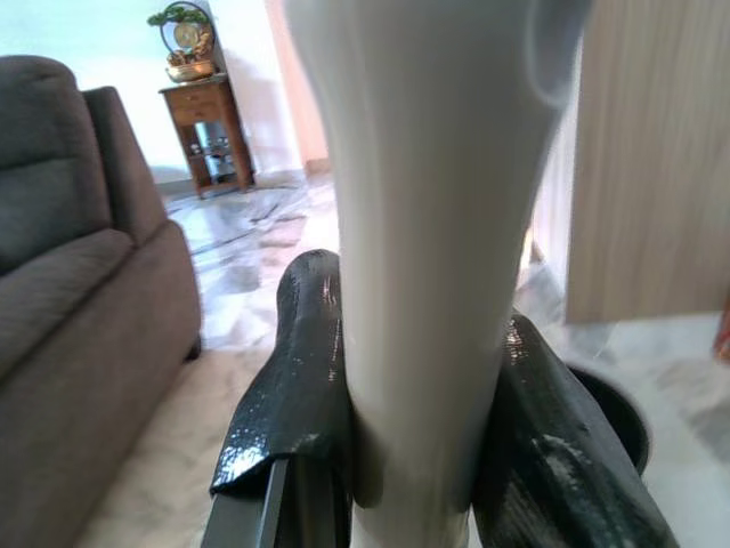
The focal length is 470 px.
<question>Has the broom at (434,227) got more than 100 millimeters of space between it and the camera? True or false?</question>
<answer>False</answer>
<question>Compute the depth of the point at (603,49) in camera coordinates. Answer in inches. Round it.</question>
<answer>39 inches</answer>
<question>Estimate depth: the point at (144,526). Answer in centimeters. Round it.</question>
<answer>97 centimeters</answer>
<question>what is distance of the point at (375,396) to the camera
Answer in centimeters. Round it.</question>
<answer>6 centimeters</answer>
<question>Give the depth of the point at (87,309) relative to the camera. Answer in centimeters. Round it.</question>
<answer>93 centimeters</answer>
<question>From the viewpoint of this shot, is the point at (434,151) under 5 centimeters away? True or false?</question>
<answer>False</answer>
